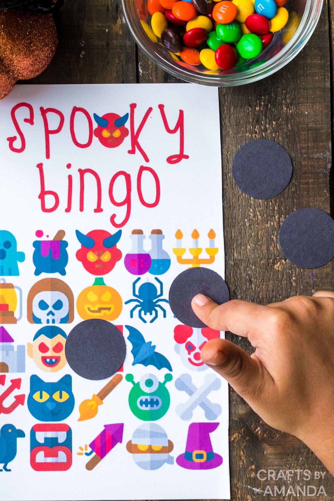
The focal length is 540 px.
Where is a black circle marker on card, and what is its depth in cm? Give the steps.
Location: (194, 288)
Edges: (172, 312), (218, 274)
Size in pixels = sqrt((218 - 172)^2 + (312 - 274)^2) = 60 px
True size: about 3.4 cm
Distance = focal length * true size / size in pixels = 540 * 3.4 / 60 = 30.6 cm
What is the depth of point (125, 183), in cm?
31.1
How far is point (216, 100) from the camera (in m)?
0.311
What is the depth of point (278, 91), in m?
0.310
